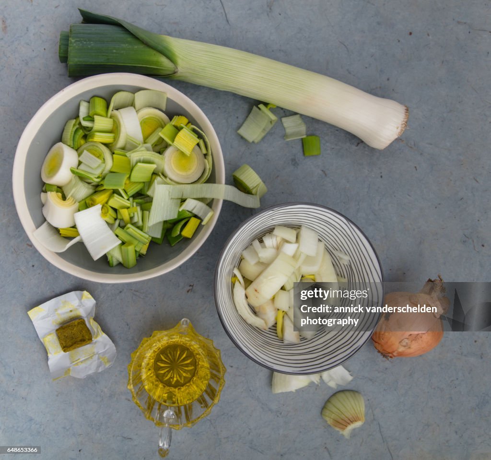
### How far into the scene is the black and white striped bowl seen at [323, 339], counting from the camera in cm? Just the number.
57.9

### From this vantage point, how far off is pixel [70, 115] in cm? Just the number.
56.8

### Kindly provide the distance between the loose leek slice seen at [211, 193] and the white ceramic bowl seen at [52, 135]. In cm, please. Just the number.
14.5

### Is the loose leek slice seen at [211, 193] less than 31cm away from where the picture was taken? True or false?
false

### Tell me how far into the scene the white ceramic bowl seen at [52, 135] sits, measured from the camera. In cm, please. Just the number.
56.4

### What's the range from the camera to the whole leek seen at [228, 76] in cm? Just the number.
60.1

